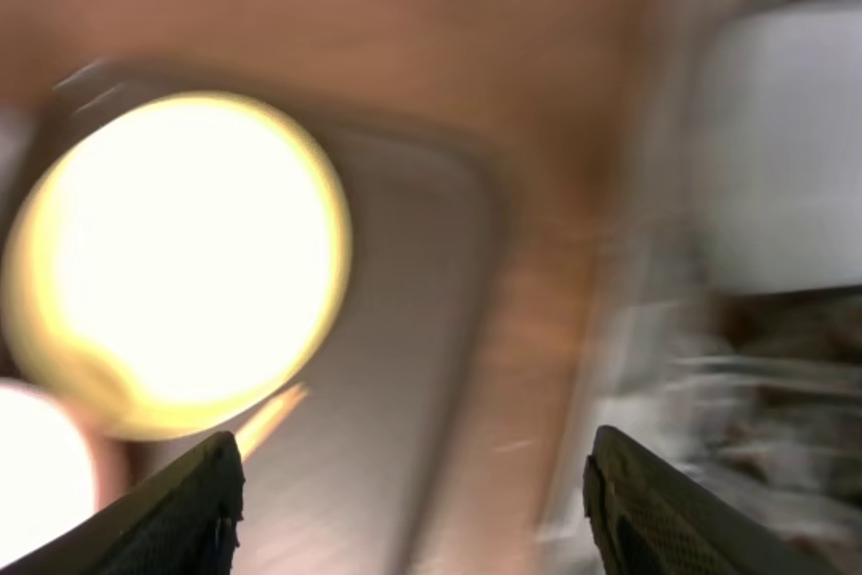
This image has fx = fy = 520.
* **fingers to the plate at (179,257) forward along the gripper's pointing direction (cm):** 21.3
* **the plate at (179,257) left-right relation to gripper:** left
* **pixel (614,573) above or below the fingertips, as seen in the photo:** below
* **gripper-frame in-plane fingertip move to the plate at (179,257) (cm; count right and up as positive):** (-13.6, -4.1)
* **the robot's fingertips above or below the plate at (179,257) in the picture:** below
